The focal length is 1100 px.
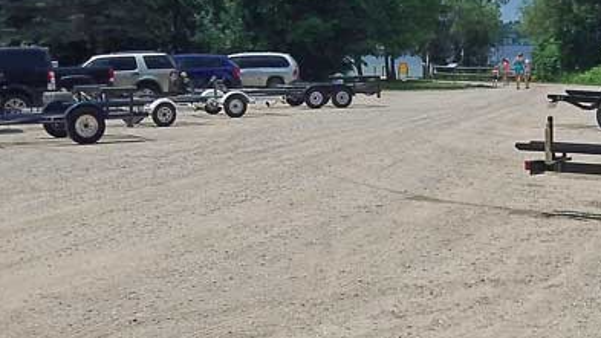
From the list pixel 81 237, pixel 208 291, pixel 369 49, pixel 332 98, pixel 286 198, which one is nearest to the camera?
pixel 208 291

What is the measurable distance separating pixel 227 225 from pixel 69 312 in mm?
3912

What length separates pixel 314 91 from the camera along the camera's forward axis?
1423 inches

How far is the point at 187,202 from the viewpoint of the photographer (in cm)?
1389

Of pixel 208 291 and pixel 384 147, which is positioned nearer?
pixel 208 291

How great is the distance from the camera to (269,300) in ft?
28.1

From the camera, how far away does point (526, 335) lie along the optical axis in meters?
7.39

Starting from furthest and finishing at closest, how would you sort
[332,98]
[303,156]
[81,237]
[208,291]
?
[332,98]
[303,156]
[81,237]
[208,291]

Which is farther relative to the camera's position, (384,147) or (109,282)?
(384,147)

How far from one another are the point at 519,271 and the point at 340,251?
183cm

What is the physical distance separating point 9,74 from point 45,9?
17.8 meters

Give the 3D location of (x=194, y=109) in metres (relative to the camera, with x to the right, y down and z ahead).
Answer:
(-3.31, -1.90, 35.29)

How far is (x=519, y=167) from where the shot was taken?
58.4 feet

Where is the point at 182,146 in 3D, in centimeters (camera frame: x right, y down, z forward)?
(-229, -46, 2196)

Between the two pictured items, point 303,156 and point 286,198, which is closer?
point 286,198

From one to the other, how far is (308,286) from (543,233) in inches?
135

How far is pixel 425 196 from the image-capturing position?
46.6 ft

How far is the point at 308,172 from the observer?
16968 mm

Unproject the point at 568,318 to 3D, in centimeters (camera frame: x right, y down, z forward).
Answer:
(191, 107, 780)

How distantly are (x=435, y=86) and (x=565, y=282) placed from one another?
5871cm

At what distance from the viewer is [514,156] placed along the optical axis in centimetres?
1940

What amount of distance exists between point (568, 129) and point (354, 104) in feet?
48.6

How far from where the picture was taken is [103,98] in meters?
26.6
